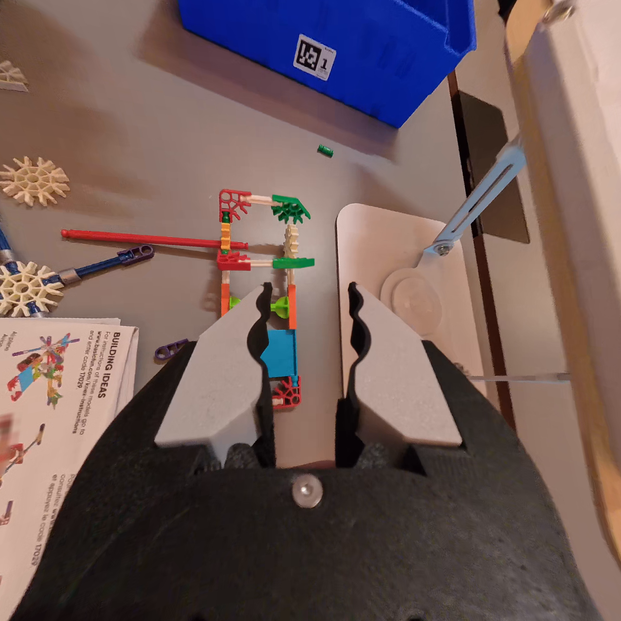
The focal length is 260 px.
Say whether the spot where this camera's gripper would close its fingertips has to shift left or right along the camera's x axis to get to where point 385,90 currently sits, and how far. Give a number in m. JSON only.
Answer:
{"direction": "right", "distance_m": 0.085}

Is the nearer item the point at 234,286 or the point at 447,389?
the point at 447,389

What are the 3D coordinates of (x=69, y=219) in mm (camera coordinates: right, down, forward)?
(-181, -69, 195)

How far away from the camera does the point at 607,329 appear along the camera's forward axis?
0.095 m

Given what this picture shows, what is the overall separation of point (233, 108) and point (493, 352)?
390 millimetres

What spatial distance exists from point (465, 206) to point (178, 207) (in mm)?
248

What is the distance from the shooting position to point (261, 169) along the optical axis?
0.857ft

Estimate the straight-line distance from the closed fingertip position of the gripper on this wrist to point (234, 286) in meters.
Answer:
0.098

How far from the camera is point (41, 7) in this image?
227mm

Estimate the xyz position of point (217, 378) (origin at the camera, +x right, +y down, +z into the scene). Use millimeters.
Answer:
(-28, 20, 77)

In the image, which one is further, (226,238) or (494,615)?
(226,238)

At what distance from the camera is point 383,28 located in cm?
24.3

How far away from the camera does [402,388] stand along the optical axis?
0.075 meters

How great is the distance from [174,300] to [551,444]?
0.425 metres

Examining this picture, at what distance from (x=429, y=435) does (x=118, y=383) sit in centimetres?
17.4

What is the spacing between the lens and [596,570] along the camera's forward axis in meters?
0.275

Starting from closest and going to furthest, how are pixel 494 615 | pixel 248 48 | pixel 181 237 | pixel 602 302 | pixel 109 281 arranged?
pixel 494 615
pixel 602 302
pixel 109 281
pixel 181 237
pixel 248 48

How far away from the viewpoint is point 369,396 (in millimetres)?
72

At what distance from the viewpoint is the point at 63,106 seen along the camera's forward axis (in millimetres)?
213

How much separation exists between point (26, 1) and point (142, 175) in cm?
18.1

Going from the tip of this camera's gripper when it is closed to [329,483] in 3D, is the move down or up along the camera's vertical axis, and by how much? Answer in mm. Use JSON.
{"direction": "down", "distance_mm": 49}

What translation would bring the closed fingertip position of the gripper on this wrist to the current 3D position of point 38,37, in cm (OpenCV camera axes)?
(-23.0, -21.5, 6.7)

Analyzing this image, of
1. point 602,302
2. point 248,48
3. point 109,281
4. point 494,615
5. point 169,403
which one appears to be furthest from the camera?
point 248,48

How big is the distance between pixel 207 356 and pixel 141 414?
2.3 cm

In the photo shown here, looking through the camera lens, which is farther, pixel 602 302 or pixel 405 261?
pixel 405 261

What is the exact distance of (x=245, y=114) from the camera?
0.889ft

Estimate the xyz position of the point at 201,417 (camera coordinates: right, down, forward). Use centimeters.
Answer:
(-2.8, 2.7, 6.6)
